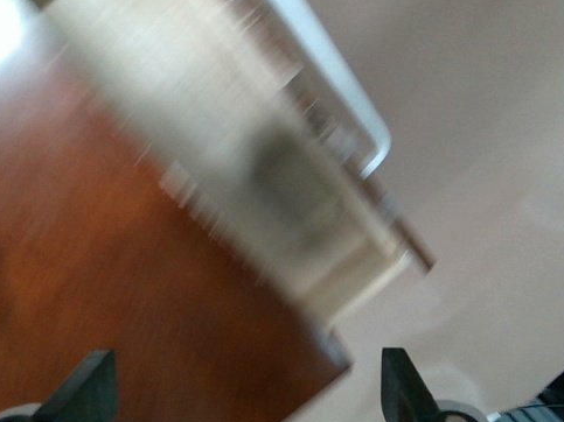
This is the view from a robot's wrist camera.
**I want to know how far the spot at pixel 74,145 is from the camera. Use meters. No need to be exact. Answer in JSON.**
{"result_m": 0.23}

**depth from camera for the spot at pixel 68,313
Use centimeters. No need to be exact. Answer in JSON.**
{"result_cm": 27}

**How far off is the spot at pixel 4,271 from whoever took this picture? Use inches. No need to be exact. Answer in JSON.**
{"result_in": 10}

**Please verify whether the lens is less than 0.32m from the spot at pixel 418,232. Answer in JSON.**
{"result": false}

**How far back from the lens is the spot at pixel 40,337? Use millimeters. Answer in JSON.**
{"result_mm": 266}

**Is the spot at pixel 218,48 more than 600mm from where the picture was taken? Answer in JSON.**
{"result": false}

